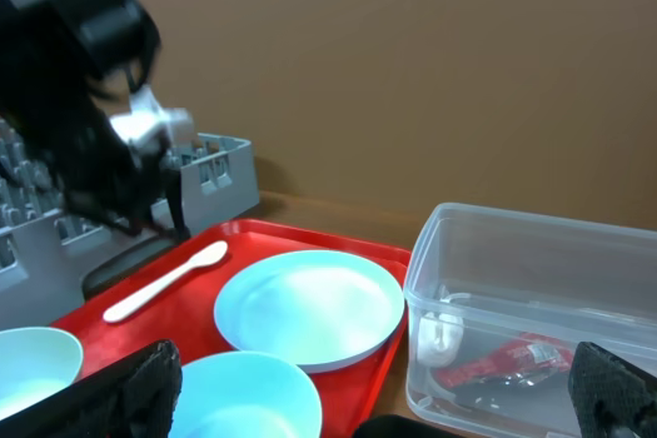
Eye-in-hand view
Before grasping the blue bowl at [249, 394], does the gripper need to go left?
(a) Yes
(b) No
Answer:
a
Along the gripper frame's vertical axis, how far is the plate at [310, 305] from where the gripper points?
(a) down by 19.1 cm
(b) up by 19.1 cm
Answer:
a
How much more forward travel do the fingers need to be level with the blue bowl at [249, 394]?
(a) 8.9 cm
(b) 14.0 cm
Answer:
b
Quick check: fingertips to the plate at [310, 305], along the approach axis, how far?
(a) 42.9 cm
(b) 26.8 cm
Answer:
b
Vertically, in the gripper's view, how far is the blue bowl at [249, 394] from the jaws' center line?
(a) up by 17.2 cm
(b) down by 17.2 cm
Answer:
b
